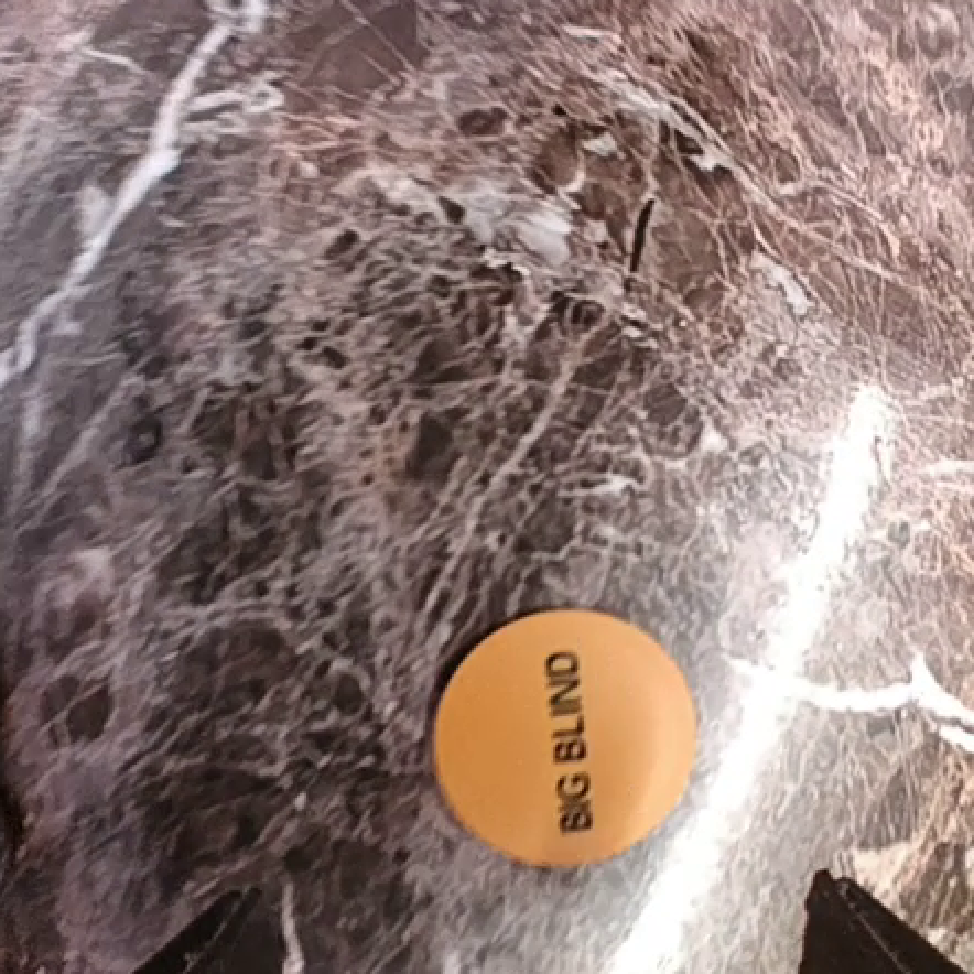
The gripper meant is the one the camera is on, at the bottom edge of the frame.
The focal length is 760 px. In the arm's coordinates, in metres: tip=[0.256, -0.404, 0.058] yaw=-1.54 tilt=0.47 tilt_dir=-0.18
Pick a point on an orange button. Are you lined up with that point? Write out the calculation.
Orange button: at (565, 728)
Going straight down, the gripper lands at: (516, 830)
Gap right in the picture ≈ 0.009 m
Gap up in the picture ≈ 0.020 m
Picture right, in the arm's axes = (cos(yaw), sin(yaw)) = (cos(-1.54), sin(-1.54)) = (0.031, -1.000)
Picture up, in the arm's axes = (-sin(yaw), cos(yaw)) = (1.000, 0.031)
Move = gap right × picture right + gap up × picture up = 0.009 × (0.031, -1.000) + 0.020 × (1.000, 0.031) = (0.020, -0.008) m
New position = tip + move = (0.256, -0.404) + (0.020, -0.008) = (0.276, -0.412) m
Distance to move = √(0.020² + (-0.008)²) = 0.022 m
Lined up (within 0.02 m)? 0.022 ≥ 0.02, so no
